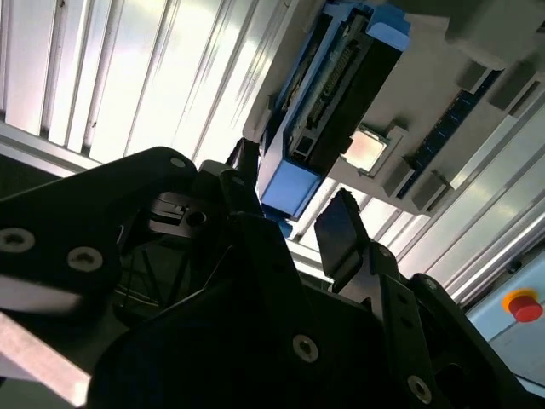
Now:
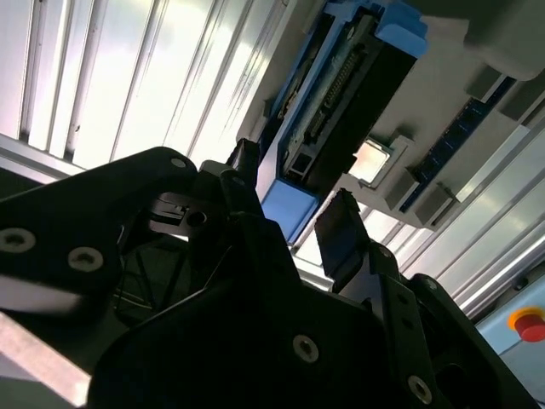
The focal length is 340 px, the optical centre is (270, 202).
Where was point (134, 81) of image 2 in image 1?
[147, 79]
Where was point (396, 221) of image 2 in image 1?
[394, 209]
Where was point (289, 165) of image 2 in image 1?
[293, 148]
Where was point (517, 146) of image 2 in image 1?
[506, 135]
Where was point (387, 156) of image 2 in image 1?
[383, 146]
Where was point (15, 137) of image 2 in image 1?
[36, 133]
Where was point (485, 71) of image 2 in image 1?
[472, 64]
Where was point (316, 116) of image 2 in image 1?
[316, 104]
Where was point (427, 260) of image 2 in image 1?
[426, 244]
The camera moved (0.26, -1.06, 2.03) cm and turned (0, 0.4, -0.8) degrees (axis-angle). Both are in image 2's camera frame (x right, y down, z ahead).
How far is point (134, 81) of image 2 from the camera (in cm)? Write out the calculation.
In image 1: (147, 79)
Lens distortion: small
With the camera's turn undone = (147, 79) rotated by (0, -0.4, 0.8) degrees = (146, 77)
Parallax in x = 146 - 134 = 12 px
Pixels from centre = 146 - 270 = -124 px
Depth = (focal length * move right - pixels from centre * move ahead) / parallax = (340 * 0.26 - (-124) * 2.03) / 12 = (88.4 - (-251.72)) / 12 = 340.12 / 12 = 28.3 cm
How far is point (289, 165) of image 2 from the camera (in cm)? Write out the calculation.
In image 1: (293, 148)
Lens distortion: small
With the camera's turn undone = (293, 148) rotated by (0, -0.4, 0.8) degrees = (291, 148)
Parallax in y = 148 - 165 = -17 px
Pixels from centre = 148 - 202 = -54 px
Depth = (focal length * move down - pixels from centre * move ahead) / parallax = (340 * (-1.06) - (-54) * 2.03) / (-17) = (-360.4 - (-109.62)) / (-17) = -250.78 / (-17) = 14.8 cm
